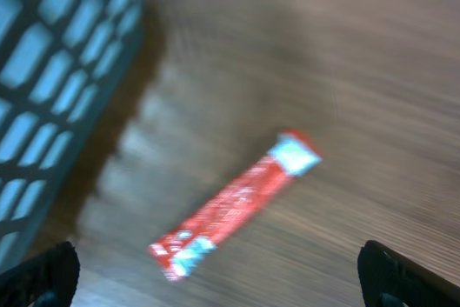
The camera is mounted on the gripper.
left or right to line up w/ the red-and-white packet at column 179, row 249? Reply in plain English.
Left, no doubt.
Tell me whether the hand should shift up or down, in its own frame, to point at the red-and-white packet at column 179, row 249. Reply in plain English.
It's down.
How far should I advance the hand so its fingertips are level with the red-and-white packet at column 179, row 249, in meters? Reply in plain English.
Approximately 0.095 meters.
